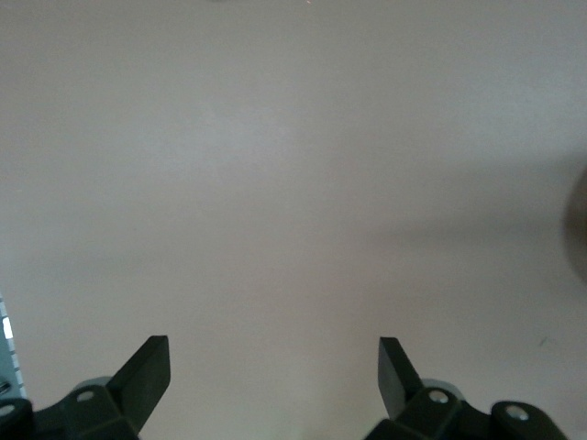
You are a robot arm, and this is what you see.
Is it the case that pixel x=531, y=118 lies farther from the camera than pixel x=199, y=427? no
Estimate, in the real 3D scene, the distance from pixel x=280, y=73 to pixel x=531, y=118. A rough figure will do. around 40 centimeters
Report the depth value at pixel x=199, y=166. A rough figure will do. around 62 centimeters
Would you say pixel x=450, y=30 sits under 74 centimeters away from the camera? yes
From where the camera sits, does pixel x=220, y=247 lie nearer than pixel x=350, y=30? no
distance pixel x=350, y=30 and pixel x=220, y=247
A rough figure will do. around 42 centimeters
